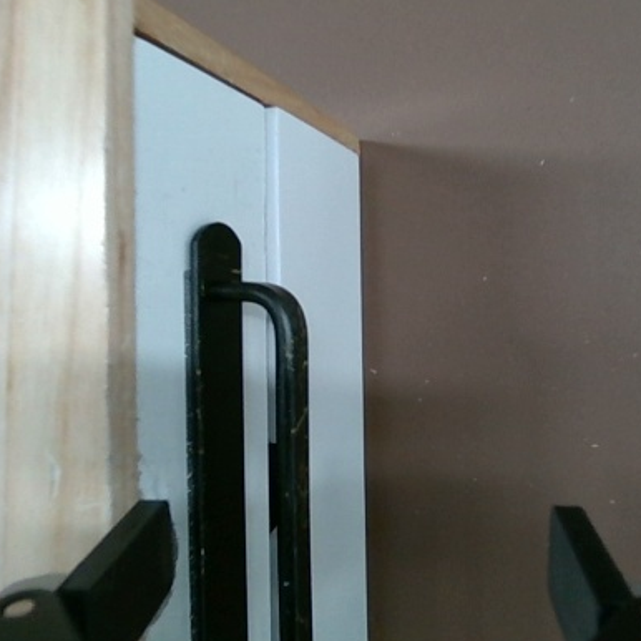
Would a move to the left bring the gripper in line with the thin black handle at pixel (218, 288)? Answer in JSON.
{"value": true}
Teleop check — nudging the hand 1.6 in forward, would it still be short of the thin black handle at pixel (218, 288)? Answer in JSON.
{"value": true}
